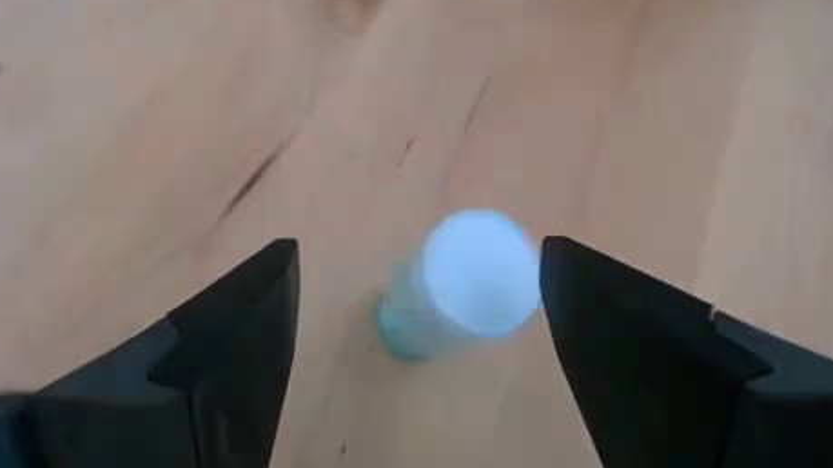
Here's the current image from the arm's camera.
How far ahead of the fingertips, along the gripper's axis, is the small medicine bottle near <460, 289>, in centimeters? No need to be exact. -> 1 centimeter more.
